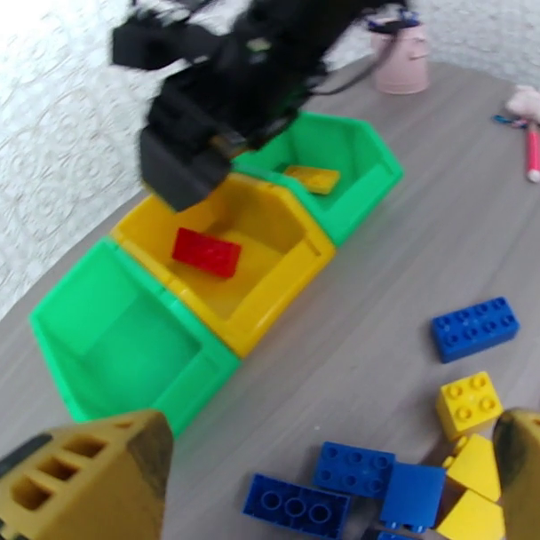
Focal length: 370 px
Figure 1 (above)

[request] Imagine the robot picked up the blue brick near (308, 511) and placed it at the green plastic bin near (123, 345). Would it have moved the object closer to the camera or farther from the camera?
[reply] Farther
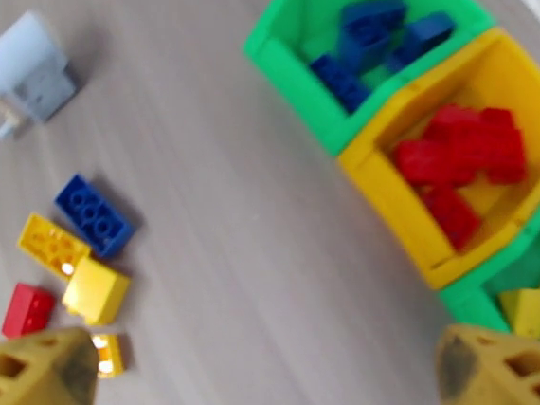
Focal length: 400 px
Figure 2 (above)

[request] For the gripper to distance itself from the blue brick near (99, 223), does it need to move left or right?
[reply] Right
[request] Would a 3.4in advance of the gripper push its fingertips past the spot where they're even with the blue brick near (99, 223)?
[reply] No
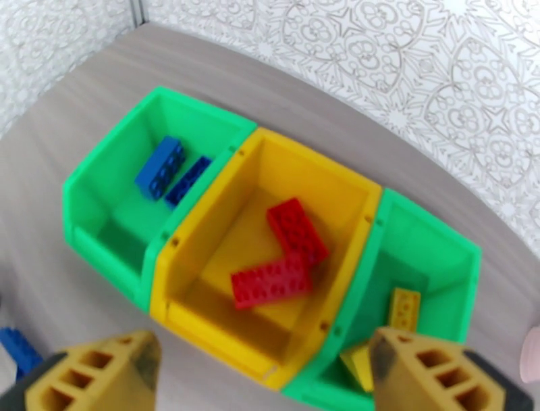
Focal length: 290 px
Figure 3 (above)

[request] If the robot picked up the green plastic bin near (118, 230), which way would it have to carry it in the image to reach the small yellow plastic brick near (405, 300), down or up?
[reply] Down
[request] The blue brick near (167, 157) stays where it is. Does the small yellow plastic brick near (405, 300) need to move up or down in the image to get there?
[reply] Up
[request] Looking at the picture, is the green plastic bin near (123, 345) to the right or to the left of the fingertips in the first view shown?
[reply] Left
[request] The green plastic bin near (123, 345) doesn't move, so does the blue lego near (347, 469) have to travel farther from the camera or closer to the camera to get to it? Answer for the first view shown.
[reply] Farther
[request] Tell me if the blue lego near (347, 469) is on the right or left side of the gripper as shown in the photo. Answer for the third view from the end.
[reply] Right
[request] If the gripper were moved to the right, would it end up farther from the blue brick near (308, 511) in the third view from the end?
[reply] Yes
